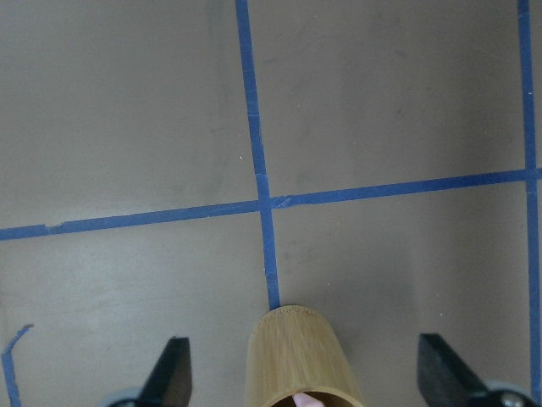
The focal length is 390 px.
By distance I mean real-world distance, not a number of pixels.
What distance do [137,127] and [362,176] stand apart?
0.195 meters

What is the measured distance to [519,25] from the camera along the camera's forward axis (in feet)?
1.084

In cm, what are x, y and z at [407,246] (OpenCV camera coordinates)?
(12.0, 3.8, 35.0)

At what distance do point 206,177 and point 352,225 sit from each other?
134mm

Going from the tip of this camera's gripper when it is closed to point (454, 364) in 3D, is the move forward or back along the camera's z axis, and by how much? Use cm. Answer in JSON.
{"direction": "back", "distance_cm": 3.8}

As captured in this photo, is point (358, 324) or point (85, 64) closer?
point (85, 64)

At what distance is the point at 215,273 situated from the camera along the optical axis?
348 mm

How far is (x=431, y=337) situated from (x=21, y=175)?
1.114 ft

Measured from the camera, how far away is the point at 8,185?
0.334 m

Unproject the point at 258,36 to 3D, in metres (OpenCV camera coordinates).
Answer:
(-0.012, -0.138, 0.326)

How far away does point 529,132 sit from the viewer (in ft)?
1.120

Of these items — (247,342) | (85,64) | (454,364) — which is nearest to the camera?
(454,364)

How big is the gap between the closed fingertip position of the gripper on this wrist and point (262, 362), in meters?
0.130

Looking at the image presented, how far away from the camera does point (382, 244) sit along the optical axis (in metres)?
0.349

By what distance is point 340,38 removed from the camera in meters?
0.328

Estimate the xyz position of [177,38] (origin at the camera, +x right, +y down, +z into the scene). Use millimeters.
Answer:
(-79, -136, 324)

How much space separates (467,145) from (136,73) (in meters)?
0.288

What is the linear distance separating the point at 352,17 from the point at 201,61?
13.1 cm

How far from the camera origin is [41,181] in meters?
0.334

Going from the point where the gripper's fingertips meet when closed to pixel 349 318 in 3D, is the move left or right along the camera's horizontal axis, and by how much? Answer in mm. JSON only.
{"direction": "right", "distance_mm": 57}

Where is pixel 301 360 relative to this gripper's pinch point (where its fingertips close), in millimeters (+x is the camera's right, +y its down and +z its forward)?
(7, 44, 96)

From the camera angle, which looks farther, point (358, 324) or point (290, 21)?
point (358, 324)

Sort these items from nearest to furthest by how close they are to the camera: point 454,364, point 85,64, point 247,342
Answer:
point 454,364 < point 85,64 < point 247,342

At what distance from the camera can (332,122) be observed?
1.100ft

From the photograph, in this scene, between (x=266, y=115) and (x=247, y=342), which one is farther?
(x=247, y=342)

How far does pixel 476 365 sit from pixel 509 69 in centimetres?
26.7

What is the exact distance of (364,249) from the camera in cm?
34.9
